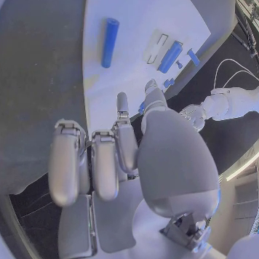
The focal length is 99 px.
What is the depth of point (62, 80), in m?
0.102
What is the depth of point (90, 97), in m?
0.167
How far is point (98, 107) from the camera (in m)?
0.213
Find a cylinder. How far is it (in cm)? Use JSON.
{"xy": [110, 41], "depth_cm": 9.3}
